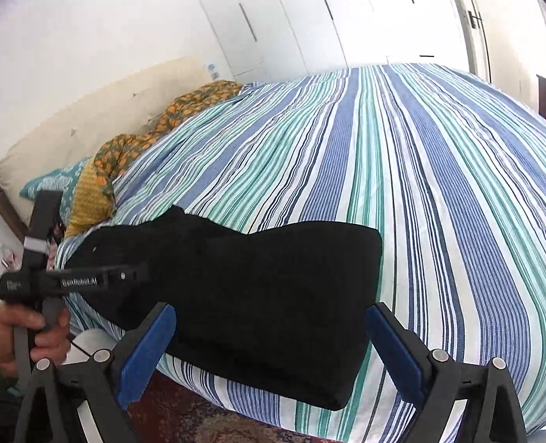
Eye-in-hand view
Q: How far is the point at [208, 436] from where the picture was taken, in centimeters?
A: Approx. 47.5 cm.
Q: What distance is the point at [236, 55] from the camera at, in centimeters?
A: Approx. 210.8 cm.
Q: Say the depth of the point at [143, 347]. In centimeters, please.
A: Approx. 7.4 cm.
Q: In this picture, how far from the camera is the point at [106, 217], in centimeters?
A: Approx. 66.8 cm.
Q: The point at [194, 179] and the point at [201, 128]: distance, in centimeters?
A: Approx. 50.4 cm.
Q: How far is the point at [194, 179] from me, looking through this camera, in centimeters?
A: Approx. 60.9 cm.
Q: How far is the point at [201, 128] from me, looking through this camera, in centimeters?
A: Approx. 99.3 cm.
